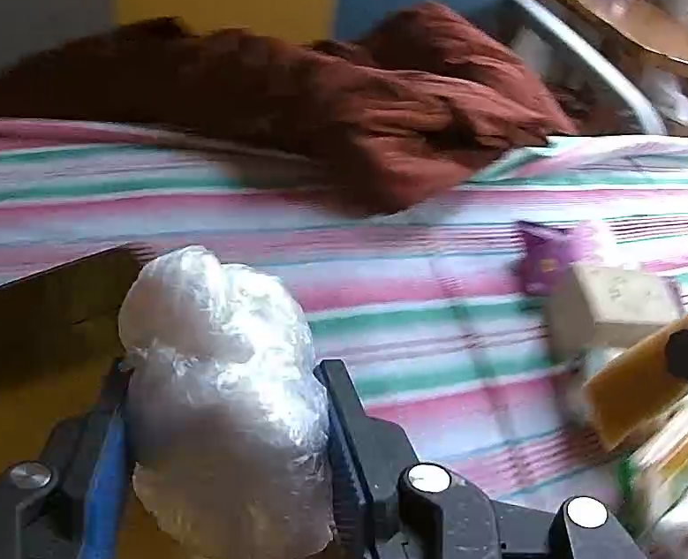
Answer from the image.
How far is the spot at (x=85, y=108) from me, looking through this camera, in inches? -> Approximately 19.4 inches.
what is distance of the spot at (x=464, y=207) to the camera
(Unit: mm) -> The camera is 449 millimeters from the spot at (x=464, y=207).
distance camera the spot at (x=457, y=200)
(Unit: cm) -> Approximately 45.2 centimeters.
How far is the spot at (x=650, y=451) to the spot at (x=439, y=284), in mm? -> About 190 millimeters, straight-line.
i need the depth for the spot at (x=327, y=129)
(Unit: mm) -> Maybe 401 millimeters.
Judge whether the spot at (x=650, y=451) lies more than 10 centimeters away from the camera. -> yes
